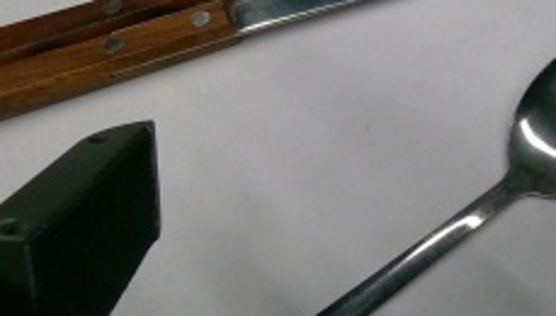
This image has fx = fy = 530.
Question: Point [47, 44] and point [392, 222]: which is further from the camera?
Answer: point [47, 44]

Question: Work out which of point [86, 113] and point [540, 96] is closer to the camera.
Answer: point [540, 96]

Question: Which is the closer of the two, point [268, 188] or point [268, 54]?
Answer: point [268, 188]

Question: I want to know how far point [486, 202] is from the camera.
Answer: 4.9 in

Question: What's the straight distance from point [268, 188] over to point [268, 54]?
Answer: 1.8 in

